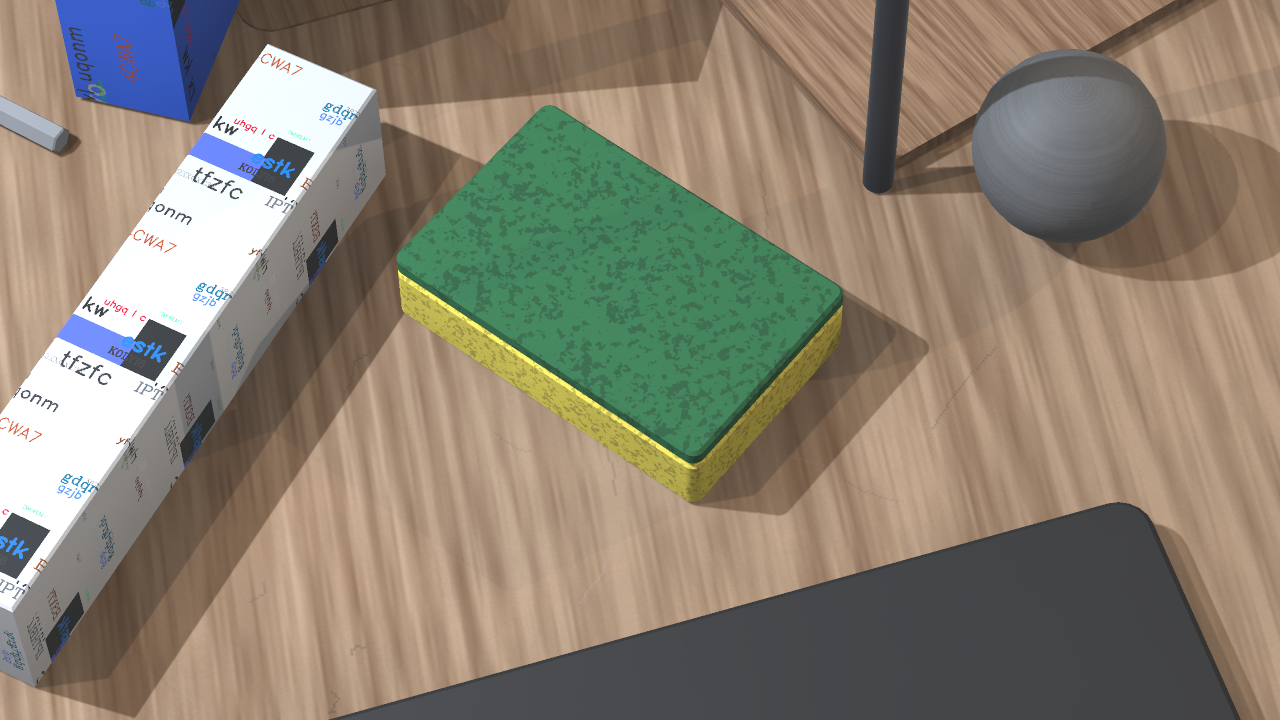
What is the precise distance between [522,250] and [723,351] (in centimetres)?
6.7

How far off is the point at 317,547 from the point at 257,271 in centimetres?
8.0

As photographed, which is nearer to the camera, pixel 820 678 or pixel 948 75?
pixel 820 678

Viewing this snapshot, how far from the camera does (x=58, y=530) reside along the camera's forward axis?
1031 millimetres

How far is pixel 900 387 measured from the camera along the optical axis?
3.631 feet

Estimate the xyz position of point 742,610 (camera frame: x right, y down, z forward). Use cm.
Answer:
(2.8, 6.9, 105.3)

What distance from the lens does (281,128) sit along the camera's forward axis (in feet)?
3.621

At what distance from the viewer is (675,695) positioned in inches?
40.91

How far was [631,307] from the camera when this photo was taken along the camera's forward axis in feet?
3.571

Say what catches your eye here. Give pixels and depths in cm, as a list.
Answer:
- sponge [620, 301]: 109.0 cm

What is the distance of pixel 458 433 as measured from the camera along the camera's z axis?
1.099 meters

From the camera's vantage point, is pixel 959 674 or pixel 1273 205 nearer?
pixel 959 674

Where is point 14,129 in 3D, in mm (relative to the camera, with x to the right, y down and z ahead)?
(-189, -70, 1153)

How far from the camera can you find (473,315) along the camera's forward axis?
3.575 feet

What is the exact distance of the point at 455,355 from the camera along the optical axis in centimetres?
111.3

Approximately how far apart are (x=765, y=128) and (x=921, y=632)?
0.608ft

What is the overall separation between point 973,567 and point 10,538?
265mm
